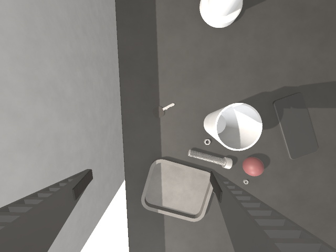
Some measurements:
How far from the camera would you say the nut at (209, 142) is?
35.2 centimeters

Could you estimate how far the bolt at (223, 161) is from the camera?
34.3 centimeters

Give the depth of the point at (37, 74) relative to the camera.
37.5 centimeters

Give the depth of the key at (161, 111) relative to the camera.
34.7 centimeters

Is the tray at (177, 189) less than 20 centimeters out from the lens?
No

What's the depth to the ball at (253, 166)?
32.4 centimeters

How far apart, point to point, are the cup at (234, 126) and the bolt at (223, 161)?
8.6 centimeters

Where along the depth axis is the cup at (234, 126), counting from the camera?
31.6 centimeters

